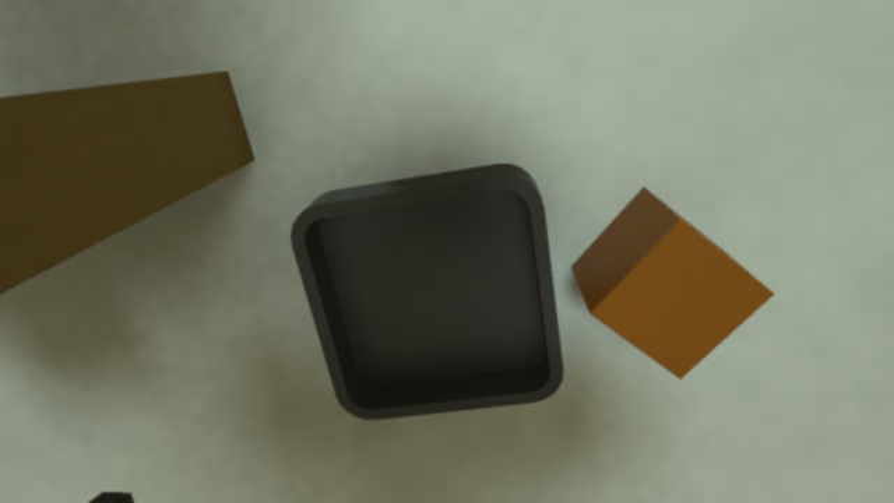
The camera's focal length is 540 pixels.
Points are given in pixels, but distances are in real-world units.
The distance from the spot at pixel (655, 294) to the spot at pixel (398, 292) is 10.1 cm.
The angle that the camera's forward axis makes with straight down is 21°.
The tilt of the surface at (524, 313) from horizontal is 0°.
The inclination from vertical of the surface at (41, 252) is 0°.
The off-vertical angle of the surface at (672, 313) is 90°.
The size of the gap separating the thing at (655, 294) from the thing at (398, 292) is 0.9 cm.
